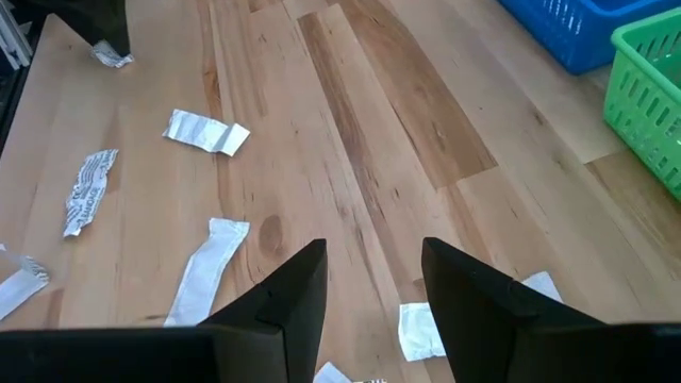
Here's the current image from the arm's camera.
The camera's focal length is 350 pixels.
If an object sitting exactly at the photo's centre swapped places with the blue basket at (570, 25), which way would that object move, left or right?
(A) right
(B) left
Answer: (A)
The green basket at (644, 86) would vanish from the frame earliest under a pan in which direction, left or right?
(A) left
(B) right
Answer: (A)
